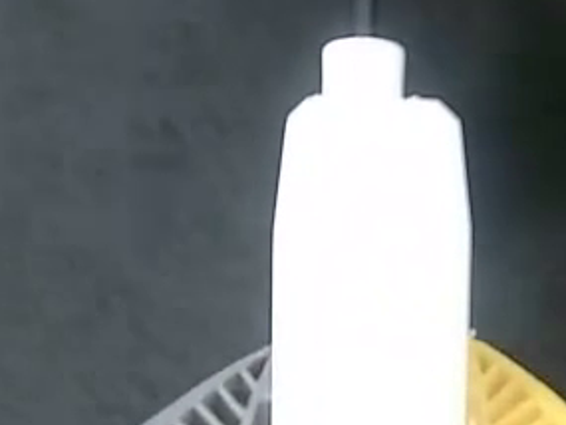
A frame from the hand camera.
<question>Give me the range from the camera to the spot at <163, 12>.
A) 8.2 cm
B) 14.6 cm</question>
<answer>B)</answer>
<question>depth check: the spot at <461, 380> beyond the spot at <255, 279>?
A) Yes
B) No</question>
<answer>B)</answer>
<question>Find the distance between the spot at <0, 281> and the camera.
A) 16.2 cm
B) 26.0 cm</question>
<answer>A)</answer>
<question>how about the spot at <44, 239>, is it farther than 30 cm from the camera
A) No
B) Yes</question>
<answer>A)</answer>
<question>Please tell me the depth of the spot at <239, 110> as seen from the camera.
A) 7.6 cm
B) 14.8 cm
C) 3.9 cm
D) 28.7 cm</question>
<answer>B)</answer>
